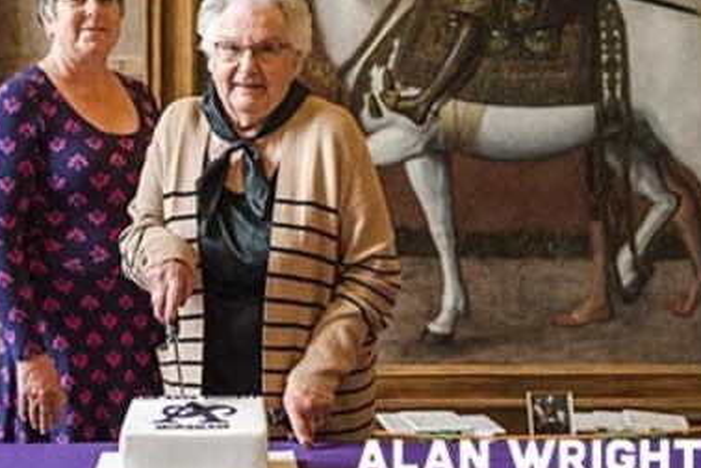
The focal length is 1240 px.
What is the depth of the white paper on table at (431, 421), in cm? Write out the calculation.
Edge pixels: (405, 421), (465, 421)
Physical size: about 19.6 cm
Size in pixels = 465 - 405 = 60 px
Depth = focal length * physical size / size in pixels = 1240 * 19.6 / 60 = 405.1 cm
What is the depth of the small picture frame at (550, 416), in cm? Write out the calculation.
Edge pixels: (526, 412), (573, 412)
Physical size: about 15.4 cm
Size in pixels = 573 - 526 = 47 px
Depth = focal length * physical size / size in pixels = 1240 * 15.4 / 47 = 406.3 cm
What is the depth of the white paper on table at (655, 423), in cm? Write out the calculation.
Edge pixels: (623, 420), (689, 426)
Physical size: about 22.0 cm
Size in pixels = sqrt((689 - 623)^2 + (426 - 420)^2) = 66 px
Depth = focal length * physical size / size in pixels = 1240 * 22.0 / 66 = 413.3 cm
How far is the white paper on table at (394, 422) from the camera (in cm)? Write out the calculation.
Edge pixels: (377, 423), (410, 423)
Physical size: about 10.6 cm
Size in pixels = 410 - 377 = 33 px
Depth = focal length * physical size / size in pixels = 1240 * 10.6 / 33 = 398.3 cm
